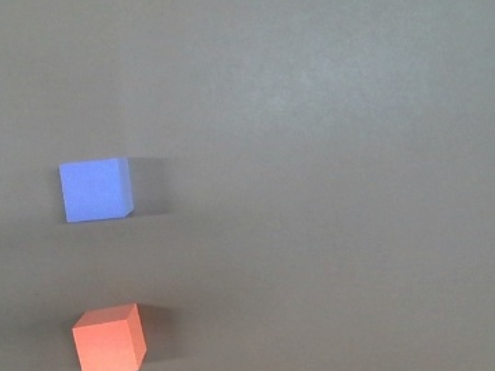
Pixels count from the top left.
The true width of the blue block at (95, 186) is 6.7 cm.
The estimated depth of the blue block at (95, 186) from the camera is 53.4 cm.
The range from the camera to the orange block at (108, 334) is 57.3 cm.
